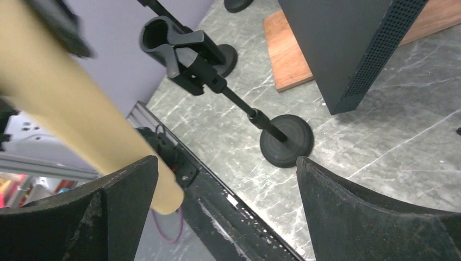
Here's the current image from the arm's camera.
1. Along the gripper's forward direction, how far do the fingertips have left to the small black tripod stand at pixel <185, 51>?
~110 mm
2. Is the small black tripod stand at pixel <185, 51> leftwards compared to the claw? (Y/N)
Y
